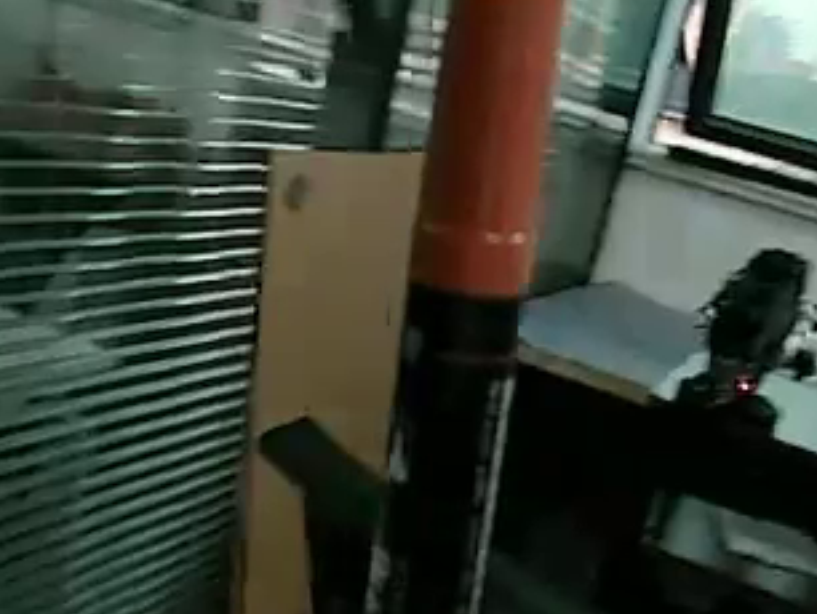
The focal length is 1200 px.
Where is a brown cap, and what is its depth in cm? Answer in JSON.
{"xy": [476, 228], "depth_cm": 11.6}
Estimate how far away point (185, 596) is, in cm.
129.7
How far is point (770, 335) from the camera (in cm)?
114.8
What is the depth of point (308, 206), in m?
1.206
